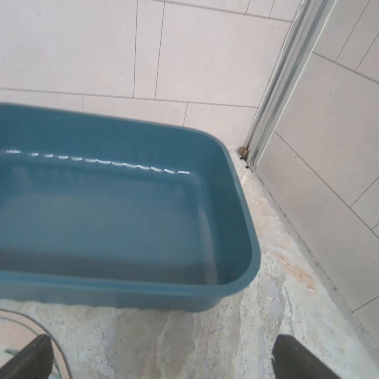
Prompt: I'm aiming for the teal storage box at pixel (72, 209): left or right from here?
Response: Left for the teal storage box at pixel (72, 209).

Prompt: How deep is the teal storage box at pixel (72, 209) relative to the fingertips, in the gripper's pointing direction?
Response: Still 8.0 inches.

